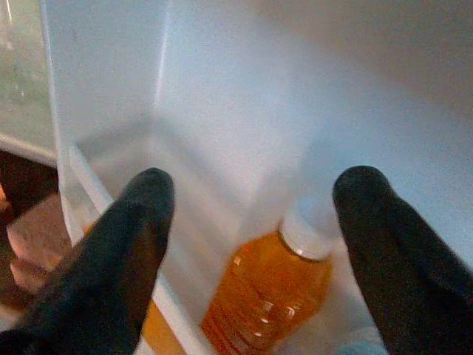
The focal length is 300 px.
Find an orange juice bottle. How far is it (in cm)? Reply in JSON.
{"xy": [270, 291], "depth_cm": 15.6}
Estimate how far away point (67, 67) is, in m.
0.221
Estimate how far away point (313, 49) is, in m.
0.152
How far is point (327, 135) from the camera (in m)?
0.159
